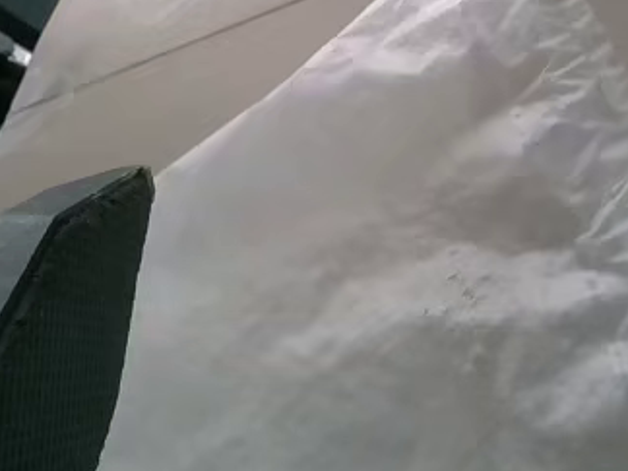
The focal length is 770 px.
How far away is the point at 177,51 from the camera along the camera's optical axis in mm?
310

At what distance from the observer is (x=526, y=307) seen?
5.52 inches

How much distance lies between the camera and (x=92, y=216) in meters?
0.081

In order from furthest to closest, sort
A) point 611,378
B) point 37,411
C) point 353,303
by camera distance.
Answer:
1. point 353,303
2. point 611,378
3. point 37,411

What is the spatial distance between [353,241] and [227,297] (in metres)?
0.039

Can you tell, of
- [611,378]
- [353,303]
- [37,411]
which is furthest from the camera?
[353,303]

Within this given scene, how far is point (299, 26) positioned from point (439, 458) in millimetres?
148

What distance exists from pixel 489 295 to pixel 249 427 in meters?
0.064

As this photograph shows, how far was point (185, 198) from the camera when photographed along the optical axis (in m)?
0.232

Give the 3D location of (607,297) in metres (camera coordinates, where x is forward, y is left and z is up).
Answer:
(0.130, -0.050, -0.011)

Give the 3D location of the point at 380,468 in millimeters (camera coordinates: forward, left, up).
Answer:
(150, -13, -43)

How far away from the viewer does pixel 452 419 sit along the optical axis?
142mm

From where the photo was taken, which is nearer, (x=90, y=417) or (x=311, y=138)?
(x=90, y=417)

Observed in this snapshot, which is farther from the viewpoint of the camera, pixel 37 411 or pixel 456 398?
pixel 456 398

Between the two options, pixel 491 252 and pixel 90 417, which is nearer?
pixel 90 417

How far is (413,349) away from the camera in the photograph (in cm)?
15.4

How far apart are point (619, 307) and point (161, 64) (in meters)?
0.235

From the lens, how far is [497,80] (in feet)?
0.539

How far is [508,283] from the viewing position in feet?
0.479

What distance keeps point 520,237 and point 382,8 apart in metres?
0.081

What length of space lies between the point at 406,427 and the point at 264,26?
0.159m

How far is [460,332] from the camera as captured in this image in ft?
0.485

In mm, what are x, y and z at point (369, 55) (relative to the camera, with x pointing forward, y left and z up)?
(193, -14, 46)
